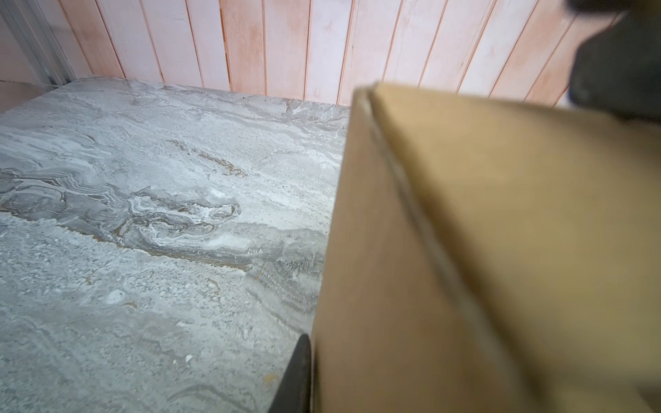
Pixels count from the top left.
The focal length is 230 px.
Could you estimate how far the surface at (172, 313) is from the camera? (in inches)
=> 6.2 in.
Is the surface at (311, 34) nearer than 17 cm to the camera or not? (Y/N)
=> N
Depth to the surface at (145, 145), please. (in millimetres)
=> Looks like 286 mm.
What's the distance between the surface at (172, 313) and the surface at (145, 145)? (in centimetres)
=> Close to 22.3 cm.
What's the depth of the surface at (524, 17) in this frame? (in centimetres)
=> Somewhere near 37.3 cm.
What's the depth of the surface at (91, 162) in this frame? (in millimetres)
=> Estimated at 253 mm.
